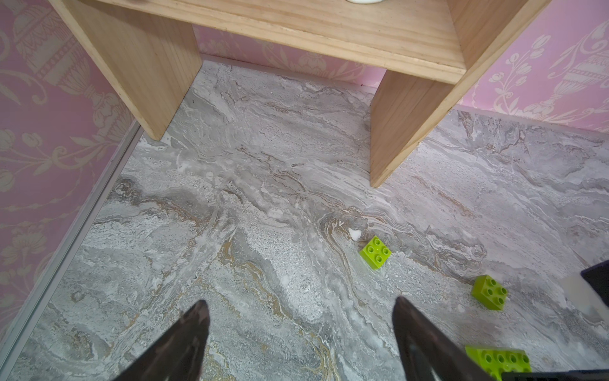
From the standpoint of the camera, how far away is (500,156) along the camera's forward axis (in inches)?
17.82

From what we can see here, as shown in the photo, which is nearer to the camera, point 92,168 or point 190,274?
point 190,274

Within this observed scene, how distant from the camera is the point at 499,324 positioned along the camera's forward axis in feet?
1.010

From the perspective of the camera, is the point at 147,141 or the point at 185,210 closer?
the point at 185,210

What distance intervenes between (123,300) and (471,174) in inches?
23.60

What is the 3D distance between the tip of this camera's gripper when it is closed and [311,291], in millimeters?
218

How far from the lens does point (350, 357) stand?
269 millimetres

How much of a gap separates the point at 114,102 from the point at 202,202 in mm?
250

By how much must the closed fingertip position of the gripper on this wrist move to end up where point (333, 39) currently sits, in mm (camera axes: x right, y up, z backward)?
(28, 171, -92)

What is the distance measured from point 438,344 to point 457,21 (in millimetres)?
274

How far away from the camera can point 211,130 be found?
0.391 m

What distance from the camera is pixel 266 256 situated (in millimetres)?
308

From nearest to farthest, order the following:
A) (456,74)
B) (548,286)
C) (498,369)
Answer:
(456,74)
(498,369)
(548,286)

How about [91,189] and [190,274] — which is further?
[91,189]

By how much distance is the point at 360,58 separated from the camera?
19.5 cm

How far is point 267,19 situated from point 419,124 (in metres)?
0.195

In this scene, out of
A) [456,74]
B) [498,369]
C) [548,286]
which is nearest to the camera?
[456,74]

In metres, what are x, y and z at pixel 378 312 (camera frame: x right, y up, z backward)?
(0.105, -0.162, -0.295)

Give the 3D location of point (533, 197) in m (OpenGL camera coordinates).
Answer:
(0.449, -0.020, -0.415)

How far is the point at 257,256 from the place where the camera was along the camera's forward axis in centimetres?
30.7

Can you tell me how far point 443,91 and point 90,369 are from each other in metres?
0.470

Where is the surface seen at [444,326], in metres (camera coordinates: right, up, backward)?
(0.199, -0.182, -0.298)

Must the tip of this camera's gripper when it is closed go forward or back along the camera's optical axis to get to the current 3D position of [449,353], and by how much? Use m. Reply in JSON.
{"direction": "back", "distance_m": 0.031}

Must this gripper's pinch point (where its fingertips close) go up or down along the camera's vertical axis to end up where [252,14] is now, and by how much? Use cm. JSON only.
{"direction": "up", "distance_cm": 19.2}

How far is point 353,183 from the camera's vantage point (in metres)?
0.380

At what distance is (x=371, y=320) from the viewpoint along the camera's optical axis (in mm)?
289

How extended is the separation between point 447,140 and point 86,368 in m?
0.652
